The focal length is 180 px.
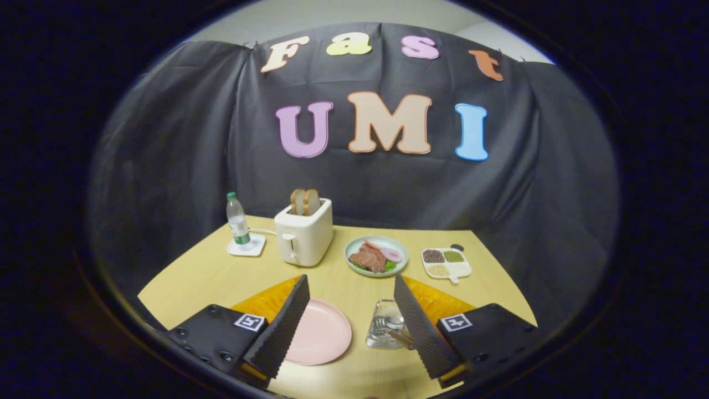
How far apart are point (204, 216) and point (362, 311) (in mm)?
1009

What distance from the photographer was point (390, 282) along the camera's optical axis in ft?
1.48

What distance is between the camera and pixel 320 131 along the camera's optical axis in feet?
2.25

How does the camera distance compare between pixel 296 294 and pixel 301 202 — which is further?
pixel 301 202

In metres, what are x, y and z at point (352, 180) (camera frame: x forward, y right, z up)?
(0.752, -0.025, 0.123)

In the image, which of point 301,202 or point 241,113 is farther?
point 241,113

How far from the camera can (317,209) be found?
576mm

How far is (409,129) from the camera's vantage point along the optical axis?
24.86 inches

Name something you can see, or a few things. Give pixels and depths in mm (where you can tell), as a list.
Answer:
- white square coaster [246,245]: 560 mm
- white two-slot toaster [303,239]: 463 mm
- clear plastic bottle [237,219]

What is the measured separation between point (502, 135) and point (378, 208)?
68.9 centimetres

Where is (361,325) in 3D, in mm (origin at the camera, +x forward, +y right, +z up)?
(312, 8, -295)

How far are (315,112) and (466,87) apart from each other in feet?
2.21

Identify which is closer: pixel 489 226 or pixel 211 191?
pixel 489 226

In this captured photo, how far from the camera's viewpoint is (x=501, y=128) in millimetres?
526

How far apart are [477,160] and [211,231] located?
56.90 inches

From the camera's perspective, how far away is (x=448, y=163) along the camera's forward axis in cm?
65.2

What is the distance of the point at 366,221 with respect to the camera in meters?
0.82

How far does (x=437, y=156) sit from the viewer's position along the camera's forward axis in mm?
652
